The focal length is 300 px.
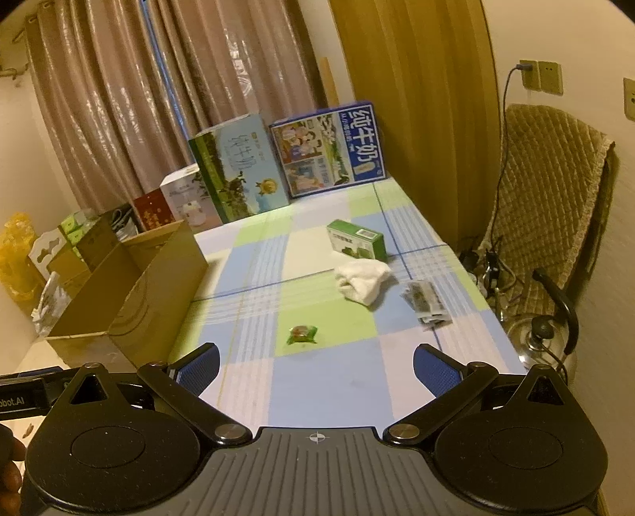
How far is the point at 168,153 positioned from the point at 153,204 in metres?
1.002

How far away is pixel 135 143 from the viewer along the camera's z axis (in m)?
1.445

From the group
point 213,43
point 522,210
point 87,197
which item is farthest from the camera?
point 87,197

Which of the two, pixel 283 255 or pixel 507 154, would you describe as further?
pixel 507 154

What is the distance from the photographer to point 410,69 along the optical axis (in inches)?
27.39

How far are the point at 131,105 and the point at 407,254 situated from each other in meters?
1.792

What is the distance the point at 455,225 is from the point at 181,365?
1115mm

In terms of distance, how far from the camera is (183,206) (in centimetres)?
78.6

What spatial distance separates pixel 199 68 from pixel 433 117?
129.6cm

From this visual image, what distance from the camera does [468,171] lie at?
905mm

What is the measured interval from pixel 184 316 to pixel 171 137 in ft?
4.728

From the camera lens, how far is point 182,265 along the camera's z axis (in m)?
0.559

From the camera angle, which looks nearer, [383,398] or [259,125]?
[383,398]

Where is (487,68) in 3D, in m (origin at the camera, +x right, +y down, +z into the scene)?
(0.562, -0.679, 0.676)

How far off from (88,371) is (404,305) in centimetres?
41.2

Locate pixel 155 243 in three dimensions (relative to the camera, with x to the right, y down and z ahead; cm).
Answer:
(-38.2, -7.3, 62.5)

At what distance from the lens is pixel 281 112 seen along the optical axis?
1495 mm

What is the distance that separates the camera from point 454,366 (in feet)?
0.306

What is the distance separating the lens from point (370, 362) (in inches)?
14.32

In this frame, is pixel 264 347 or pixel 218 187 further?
pixel 218 187

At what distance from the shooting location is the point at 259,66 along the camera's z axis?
1.315 m

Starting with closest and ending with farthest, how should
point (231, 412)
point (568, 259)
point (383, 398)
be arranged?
point (383, 398)
point (231, 412)
point (568, 259)

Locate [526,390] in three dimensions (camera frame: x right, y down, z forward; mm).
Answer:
(58, 32, 62)
